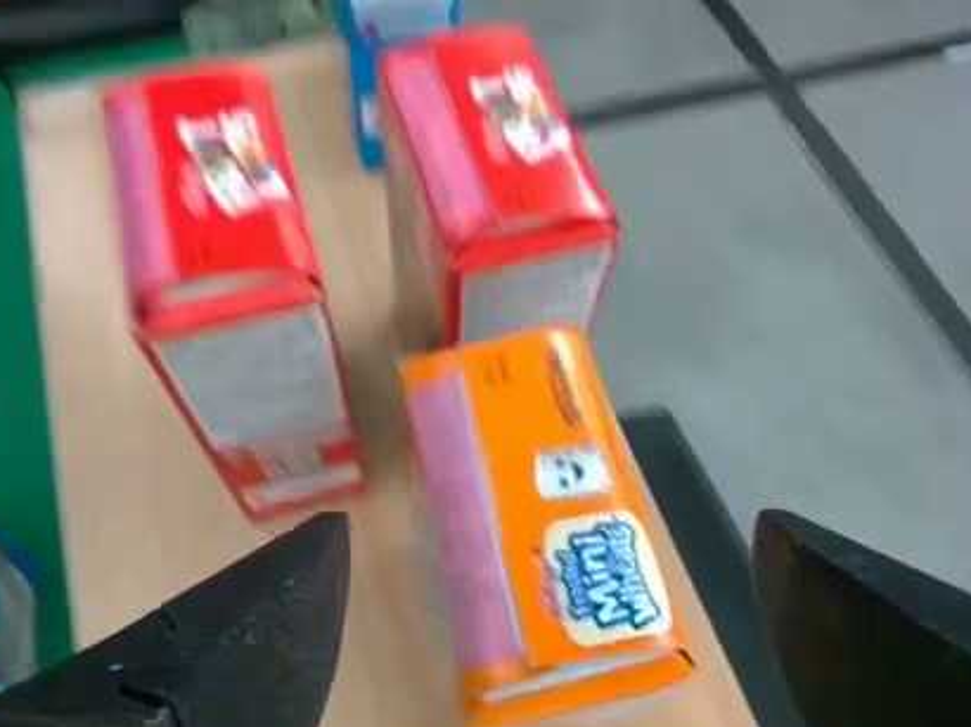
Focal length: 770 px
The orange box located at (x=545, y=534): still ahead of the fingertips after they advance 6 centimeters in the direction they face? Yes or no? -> No
